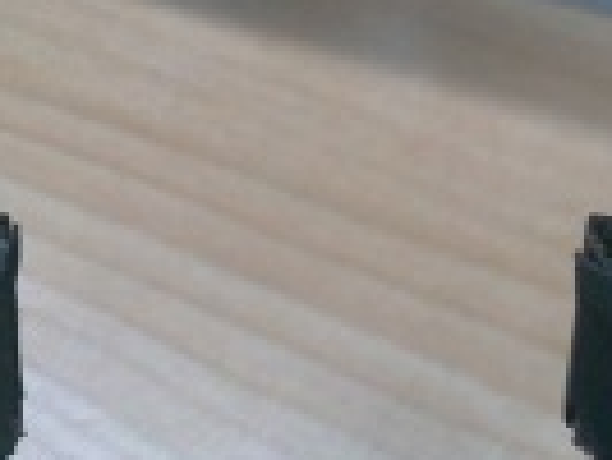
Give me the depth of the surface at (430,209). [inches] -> 7.3
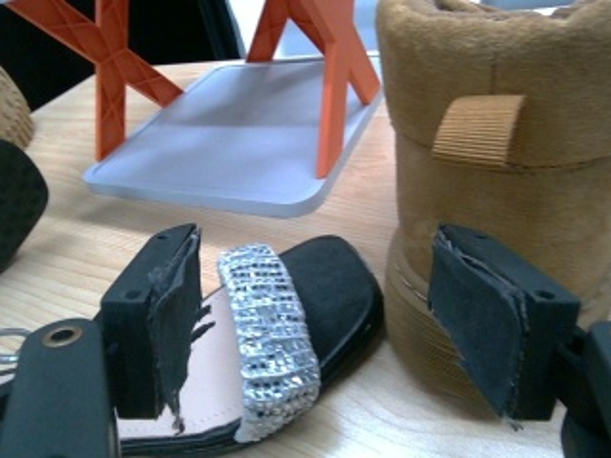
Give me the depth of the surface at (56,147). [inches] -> 18.5
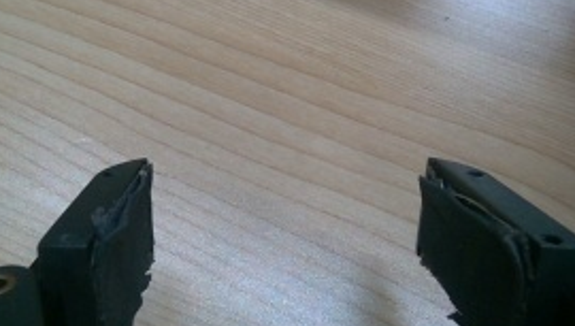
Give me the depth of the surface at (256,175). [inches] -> 5.5
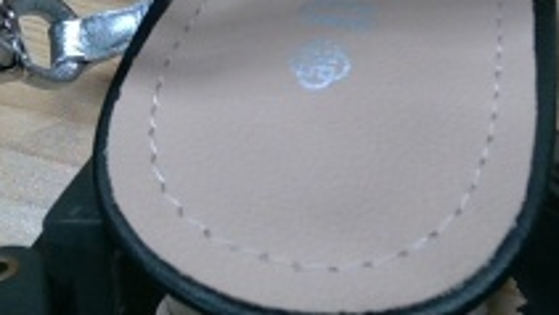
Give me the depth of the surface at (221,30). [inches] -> 2.6
